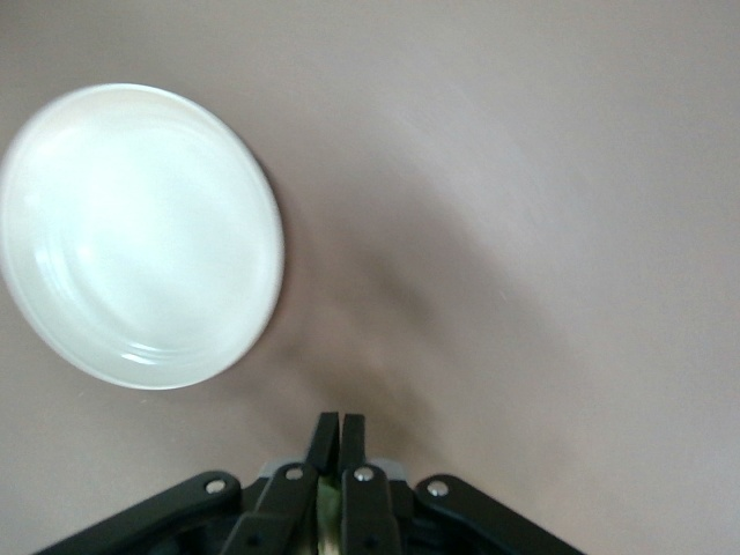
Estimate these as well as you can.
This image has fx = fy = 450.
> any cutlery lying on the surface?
No, none in view.
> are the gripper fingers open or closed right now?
The gripper fingers are closed, with their tips together.
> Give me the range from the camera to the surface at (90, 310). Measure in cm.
32.2 centimeters
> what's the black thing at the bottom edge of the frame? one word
Gripper
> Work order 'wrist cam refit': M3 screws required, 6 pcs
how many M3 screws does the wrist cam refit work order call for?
It calls for 6 pcs.
